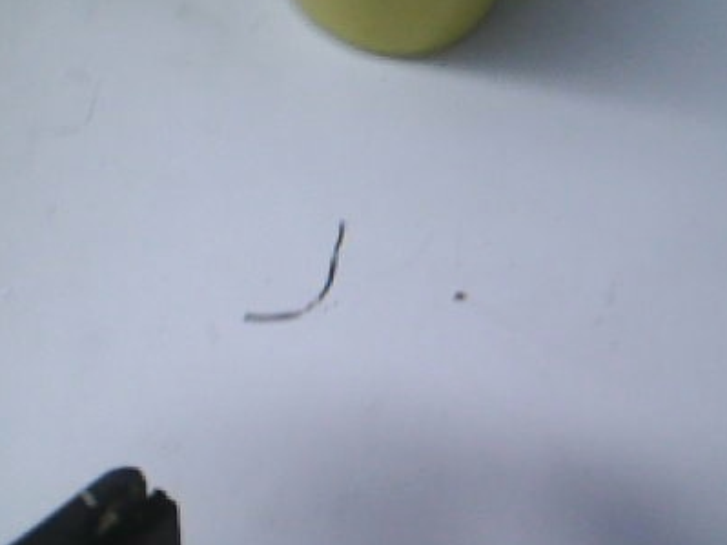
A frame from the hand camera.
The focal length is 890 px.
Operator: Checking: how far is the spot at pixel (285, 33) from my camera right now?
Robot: 24.7 centimetres
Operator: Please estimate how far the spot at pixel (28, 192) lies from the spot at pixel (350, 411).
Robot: 9.8 centimetres
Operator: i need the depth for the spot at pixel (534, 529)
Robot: 22.4 centimetres
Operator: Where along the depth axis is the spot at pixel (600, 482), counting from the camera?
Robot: 22.7 centimetres
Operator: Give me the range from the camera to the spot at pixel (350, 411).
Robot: 22.9 centimetres
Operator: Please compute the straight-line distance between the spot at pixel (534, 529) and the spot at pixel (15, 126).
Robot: 16.7 centimetres
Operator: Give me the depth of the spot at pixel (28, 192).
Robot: 23.6 centimetres
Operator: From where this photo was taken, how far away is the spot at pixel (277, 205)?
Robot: 23.8 centimetres
